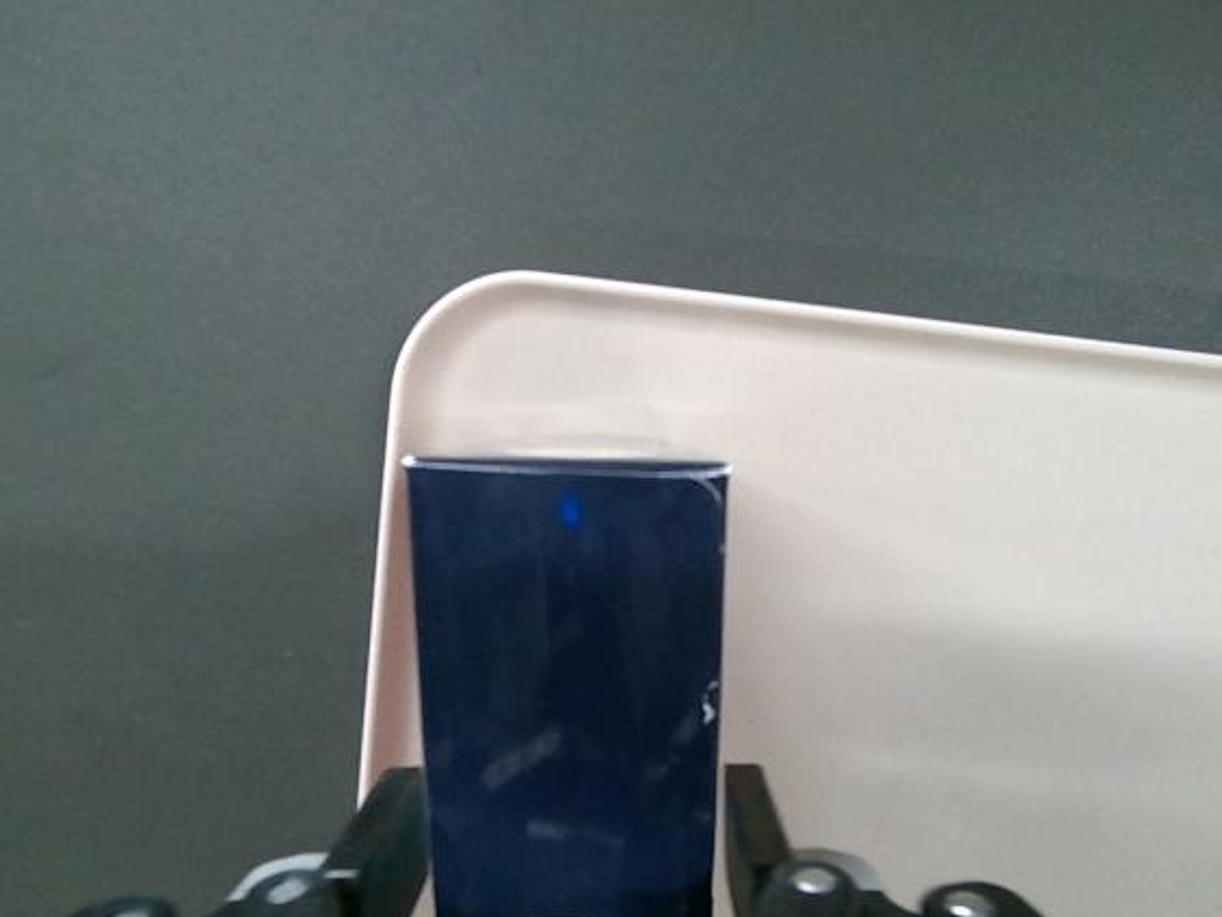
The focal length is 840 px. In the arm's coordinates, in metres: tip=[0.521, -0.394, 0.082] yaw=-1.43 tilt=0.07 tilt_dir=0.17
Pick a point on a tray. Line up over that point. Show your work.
Tray: pixel (1013, 636)
Where the gripper would land: (564, 788)
Error right in the image ≈ 0.116 m
Error up in the image ≈ 0.014 m
Image right, in the arm's axes = (cos(yaw), sin(yaw)) = (cos(-1.43), sin(-1.43)) = (0.140, -0.990)
Image up, in the arm's axes = (-sin(yaw), cos(yaw)) = (0.990, 0.140)
Move = error right × image right + error up × image up = 0.116 × (0.140, -0.990) + 0.014 × (0.990, 0.140) = (0.030, -0.113) m
Goal = tip + move = (0.521, -0.394) + (0.030, -0.113) = (0.551, -0.507) m
Length of the move = √(0.030² + (-0.113)²) = 0.117 m
Lined up before moving (within 0.02 m)? 0.117 ≥ 0.02, so no
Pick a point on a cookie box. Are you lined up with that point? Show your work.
Cookie box: pixel (567, 682)
Where the gripper would land: (564, 788)
Error right in the image ≈ 0.002 m
Error up in the image ≈ 0.031 m
Image right, in the arm's axes = (cos(yaw), sin(yaw)) = (cos(-1.43), sin(-1.43)) = (0.140, -0.990)
Image up, in the arm's axes = (-sin(yaw), cos(yaw)) = (0.990, 0.140)
Move = error right × image right + error up × image up = 0.002 × (0.140, -0.990) + 0.031 × (0.990, 0.140) = (0.031, 0.002) m
Goal = tip + move = (0.521, -0.394) + (0.031, 0.002) = (0.552, -0.392) m
Length of the move = √(0.031² + 0.002²) = 0.031 m
Lined up (within 0.02 m)? 0.031 ≥ 0.02, so no
